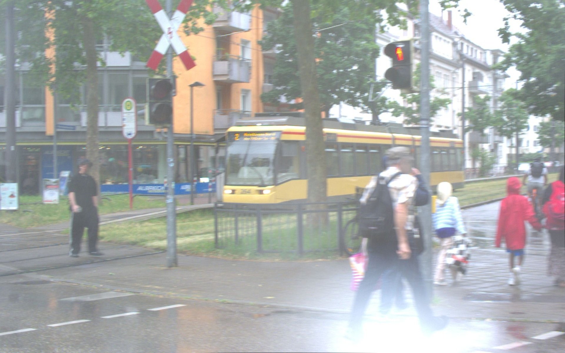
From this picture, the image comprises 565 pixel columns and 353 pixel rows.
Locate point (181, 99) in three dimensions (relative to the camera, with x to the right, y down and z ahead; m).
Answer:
(-4.71, -3.46, 48.07)

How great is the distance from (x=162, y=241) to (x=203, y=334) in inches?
493

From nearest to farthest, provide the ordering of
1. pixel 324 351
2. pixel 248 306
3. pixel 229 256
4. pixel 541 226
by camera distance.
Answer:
pixel 324 351
pixel 248 306
pixel 541 226
pixel 229 256

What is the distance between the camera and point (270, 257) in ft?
57.6

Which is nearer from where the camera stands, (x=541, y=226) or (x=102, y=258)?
(x=541, y=226)

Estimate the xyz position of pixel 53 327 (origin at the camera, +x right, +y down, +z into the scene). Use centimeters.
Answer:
(-232, 157, 1031)

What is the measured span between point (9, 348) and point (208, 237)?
14.0 meters

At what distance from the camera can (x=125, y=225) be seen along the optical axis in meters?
27.7

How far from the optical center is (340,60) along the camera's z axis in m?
49.6

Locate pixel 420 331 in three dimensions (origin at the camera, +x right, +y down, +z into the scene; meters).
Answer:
(1.28, 1.44, 9.19)

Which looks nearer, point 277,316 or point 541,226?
point 277,316

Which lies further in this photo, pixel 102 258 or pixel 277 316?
pixel 102 258

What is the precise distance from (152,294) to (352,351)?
502cm

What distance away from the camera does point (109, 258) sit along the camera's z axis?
61.3ft

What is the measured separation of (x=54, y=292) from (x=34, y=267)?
3.94 m

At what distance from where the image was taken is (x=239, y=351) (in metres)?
8.64

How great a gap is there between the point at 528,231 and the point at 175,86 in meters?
34.8

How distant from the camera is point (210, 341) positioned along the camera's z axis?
30.7 ft

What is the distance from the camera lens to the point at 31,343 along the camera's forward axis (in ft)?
31.0

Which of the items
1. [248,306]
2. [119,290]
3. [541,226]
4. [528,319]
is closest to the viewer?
[528,319]

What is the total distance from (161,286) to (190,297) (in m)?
1.51

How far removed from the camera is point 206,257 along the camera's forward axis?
1871cm

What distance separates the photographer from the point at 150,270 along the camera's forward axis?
16.1 meters
